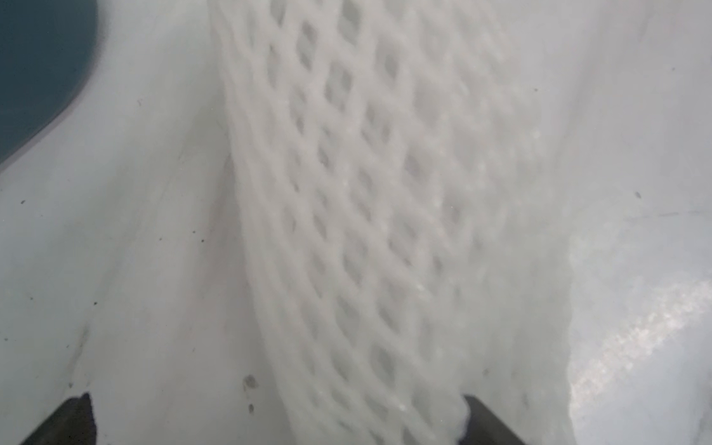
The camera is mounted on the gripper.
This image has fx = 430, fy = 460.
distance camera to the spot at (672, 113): 13.4 centimetres
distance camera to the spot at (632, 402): 12.9 centimetres
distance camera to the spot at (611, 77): 13.5 centimetres
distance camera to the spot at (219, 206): 12.7 centimetres
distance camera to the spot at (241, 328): 12.5 centimetres
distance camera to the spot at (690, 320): 13.1 centimetres
